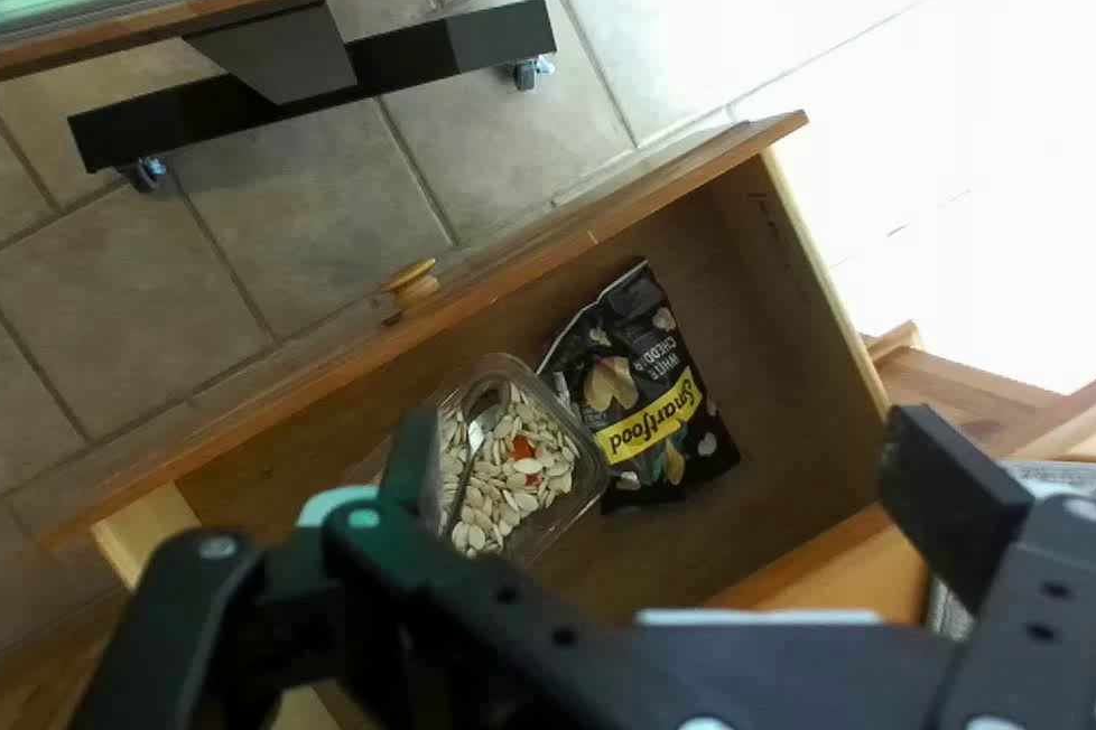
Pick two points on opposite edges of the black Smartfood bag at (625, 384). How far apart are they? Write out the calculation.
Actual size: about 15.8 cm
Edge pixels: (588, 305), (679, 497)
Size in the image = sqrt((679 - 588)^2 + (497 - 305)^2) = 212 px
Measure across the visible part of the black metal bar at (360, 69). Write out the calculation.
Actual size: about 62.4 cm
Edge pixels: (78, 145), (548, 20)
Size in the image = sqrt((548 - 78)^2 + (145 - 20)^2) = 486 px
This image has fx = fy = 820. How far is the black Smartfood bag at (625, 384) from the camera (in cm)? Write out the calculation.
Depth = focal length * actual size / size in the image = 820 * 15.8 / 212 = 61.1 cm
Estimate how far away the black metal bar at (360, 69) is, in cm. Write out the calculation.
Depth = focal length * actual size / size in the image = 820 * 62.4 / 486 = 105.3 cm
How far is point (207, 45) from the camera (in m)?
0.587
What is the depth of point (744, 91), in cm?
122.4
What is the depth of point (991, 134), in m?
1.295
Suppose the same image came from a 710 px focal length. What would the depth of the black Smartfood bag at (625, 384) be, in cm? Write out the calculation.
Depth = focal length * actual size / size in the image = 710 * 15.8 / 212 = 52.9 cm
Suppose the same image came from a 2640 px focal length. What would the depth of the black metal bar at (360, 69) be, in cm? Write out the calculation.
Depth = focal length * actual size / size in the image = 2640 * 62.4 / 486 = 339.0 cm
